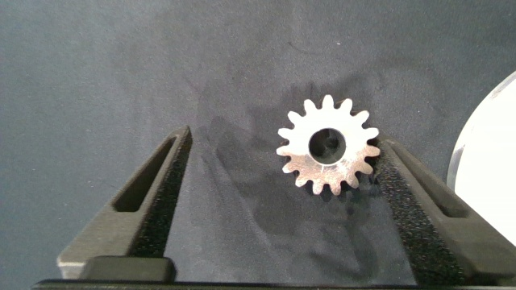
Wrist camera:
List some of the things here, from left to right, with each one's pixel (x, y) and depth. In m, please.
- silver metal gear: [347, 159]; 0.114 m
- white round plate: [482, 163]; 0.121 m

